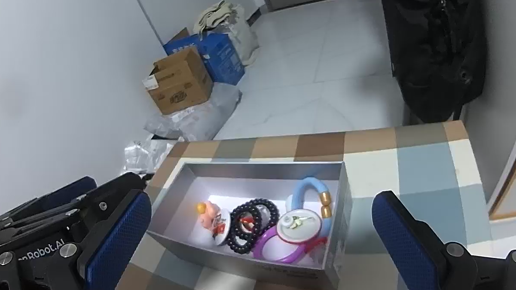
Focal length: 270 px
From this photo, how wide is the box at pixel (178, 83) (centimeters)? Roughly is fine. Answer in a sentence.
The box at pixel (178, 83) measures 29 cm across.
